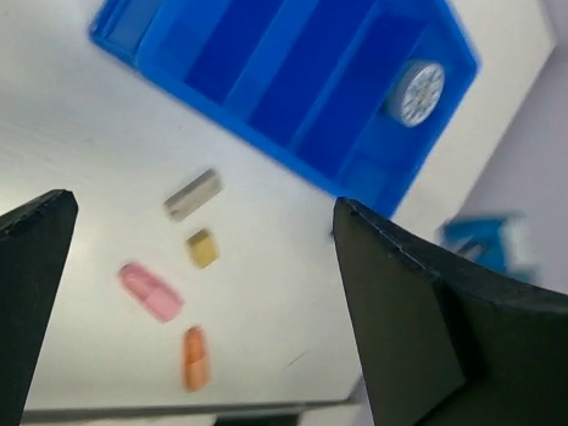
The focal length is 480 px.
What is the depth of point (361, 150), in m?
0.53
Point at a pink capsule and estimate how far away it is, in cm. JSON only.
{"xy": [145, 287], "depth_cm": 42.9}
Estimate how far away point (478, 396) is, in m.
0.07
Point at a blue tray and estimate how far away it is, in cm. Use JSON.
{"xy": [282, 0], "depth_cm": 34.2}
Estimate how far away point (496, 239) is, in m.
0.41
